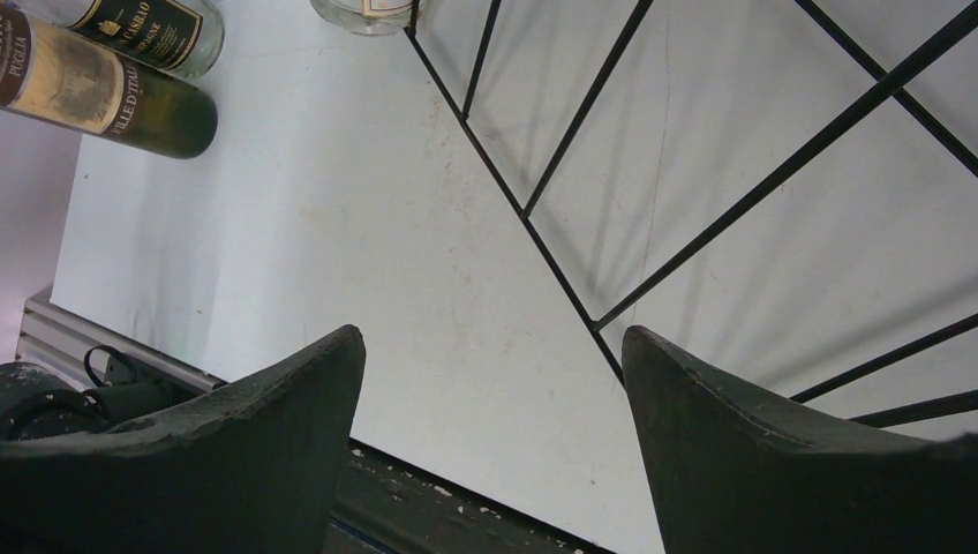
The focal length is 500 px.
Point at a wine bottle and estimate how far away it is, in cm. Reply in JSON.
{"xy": [73, 85], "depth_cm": 37.1}
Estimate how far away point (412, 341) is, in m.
0.368
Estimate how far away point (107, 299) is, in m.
0.542
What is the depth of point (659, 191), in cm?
30.0
